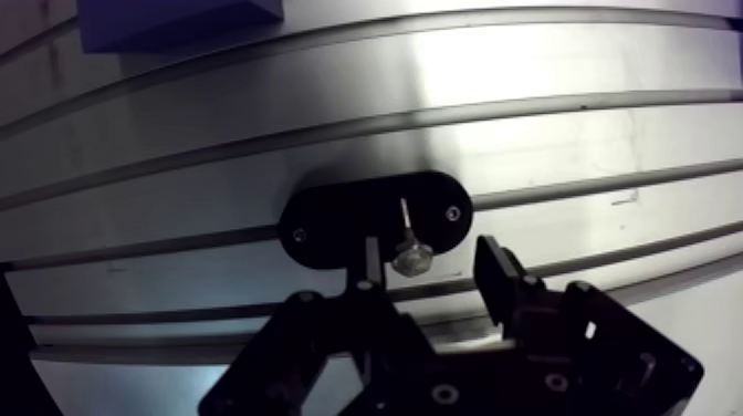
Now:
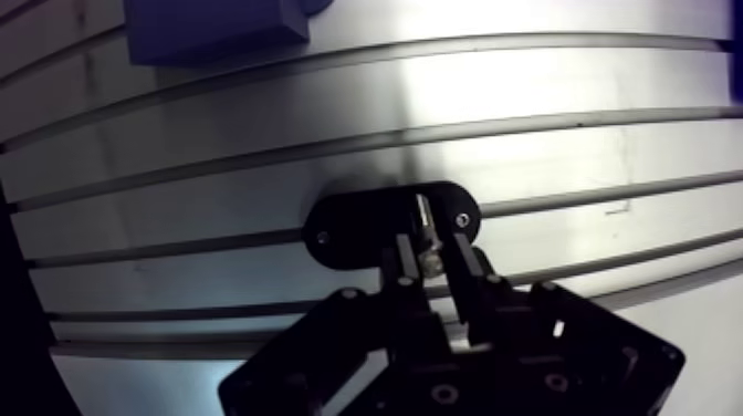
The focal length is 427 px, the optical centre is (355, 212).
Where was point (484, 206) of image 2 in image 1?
[479, 197]
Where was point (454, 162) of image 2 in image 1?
[445, 149]
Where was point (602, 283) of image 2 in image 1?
[609, 278]
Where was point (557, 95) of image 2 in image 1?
[559, 75]
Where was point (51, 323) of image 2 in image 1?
[30, 327]
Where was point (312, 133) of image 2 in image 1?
[288, 120]
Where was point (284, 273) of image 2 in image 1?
[264, 273]
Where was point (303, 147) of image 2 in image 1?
[280, 136]
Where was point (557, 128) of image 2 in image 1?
[560, 111]
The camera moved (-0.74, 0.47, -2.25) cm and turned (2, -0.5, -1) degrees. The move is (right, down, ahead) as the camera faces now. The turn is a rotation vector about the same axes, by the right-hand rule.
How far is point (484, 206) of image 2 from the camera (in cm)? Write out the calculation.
In image 1: (479, 197)
Lens distortion: small
Corrected for the turn = (479, 197) rotated by (-2, 0.5, 1) degrees = (483, 214)
Disparity in y = 214 - 206 = 8 px, too small to triangulate
Depth by eye: about 25.3 cm
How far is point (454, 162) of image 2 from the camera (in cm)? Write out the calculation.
In image 1: (445, 149)
Lens distortion: small
Corrected for the turn = (445, 149) rotated by (-2, 0.5, 1) degrees = (449, 166)
Disparity in x = 449 - 454 = -5 px, too small to triangulate
Depth by eye: about 24.2 cm
